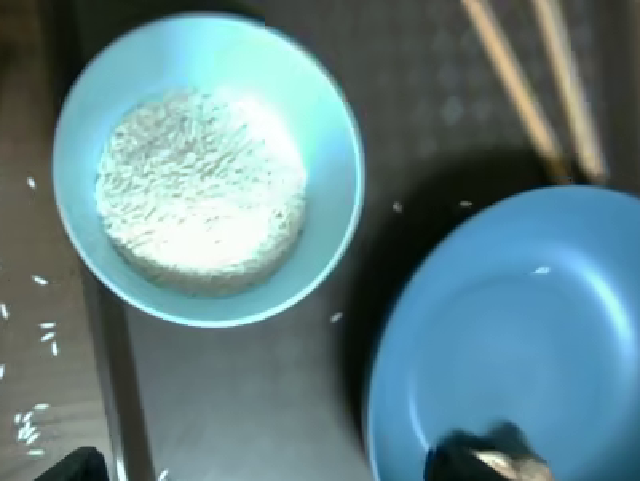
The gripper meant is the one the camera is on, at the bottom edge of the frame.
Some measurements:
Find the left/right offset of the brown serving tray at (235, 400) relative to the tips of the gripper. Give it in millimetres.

Left by 16 mm.

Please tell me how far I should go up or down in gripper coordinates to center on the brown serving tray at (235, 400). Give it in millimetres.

Down by 89 mm.

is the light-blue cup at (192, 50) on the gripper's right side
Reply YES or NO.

NO.

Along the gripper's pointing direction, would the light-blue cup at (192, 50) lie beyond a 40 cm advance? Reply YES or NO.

NO.

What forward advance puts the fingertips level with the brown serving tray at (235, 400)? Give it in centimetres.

13.4 cm.

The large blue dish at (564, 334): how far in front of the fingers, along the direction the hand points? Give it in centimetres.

17.6 cm.

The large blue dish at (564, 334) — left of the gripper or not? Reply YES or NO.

NO.

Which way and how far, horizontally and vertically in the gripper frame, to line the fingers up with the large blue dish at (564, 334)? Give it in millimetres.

Right by 164 mm, then down by 77 mm.

